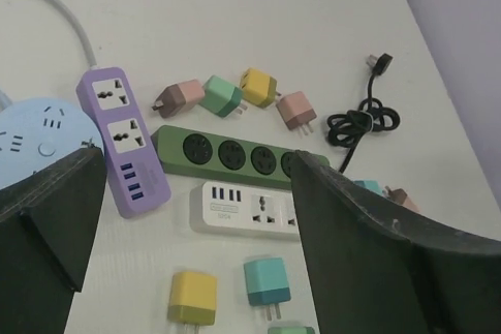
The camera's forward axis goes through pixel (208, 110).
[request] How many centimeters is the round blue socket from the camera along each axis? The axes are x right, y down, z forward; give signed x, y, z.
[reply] (-16.3, 2.0, 37.8)
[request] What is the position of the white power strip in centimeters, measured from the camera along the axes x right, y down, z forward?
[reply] (1.6, 10.7, 43.8)
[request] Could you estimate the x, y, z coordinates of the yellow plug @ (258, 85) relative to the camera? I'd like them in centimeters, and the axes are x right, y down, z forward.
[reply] (6.7, -3.4, 55.0)
